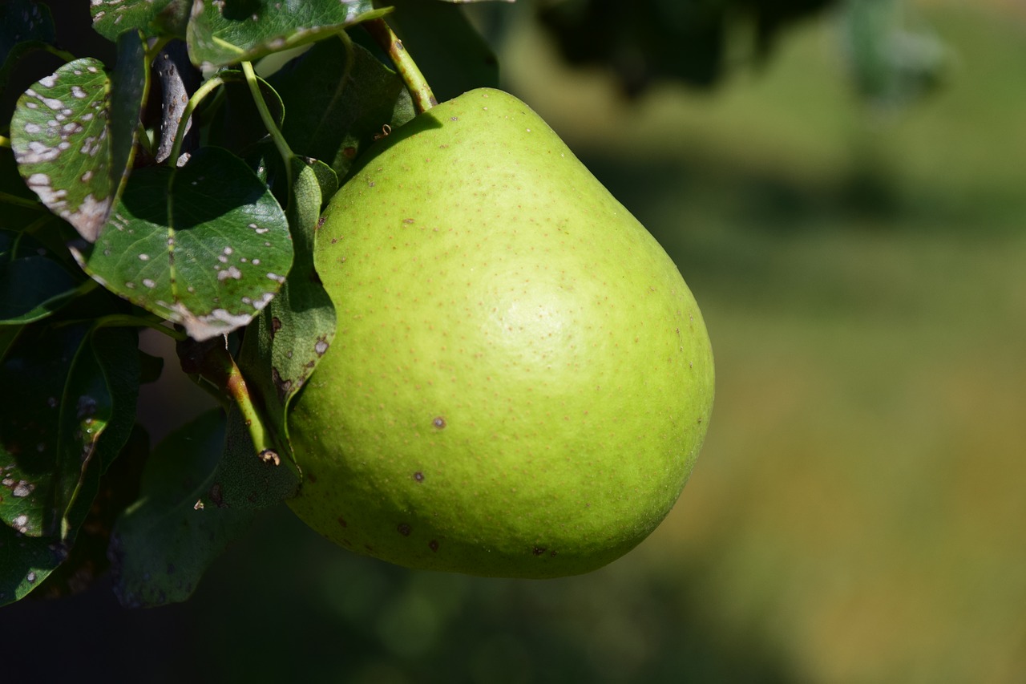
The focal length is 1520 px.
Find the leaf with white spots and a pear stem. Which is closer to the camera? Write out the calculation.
Leaf with white spots: at (195, 244), depth ≈ 24.6 cm
Pear stem: at (402, 64), depth ≈ 28.5 cm
Depths: 24.6 < 28.5
Closer: leaf with white spots
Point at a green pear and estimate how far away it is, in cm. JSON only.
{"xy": [494, 357], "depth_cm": 26.1}
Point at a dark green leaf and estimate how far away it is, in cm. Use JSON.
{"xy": [292, 312], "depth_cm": 25.8}
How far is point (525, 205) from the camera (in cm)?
27.5
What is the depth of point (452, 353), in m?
0.26
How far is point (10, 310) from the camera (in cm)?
25.2
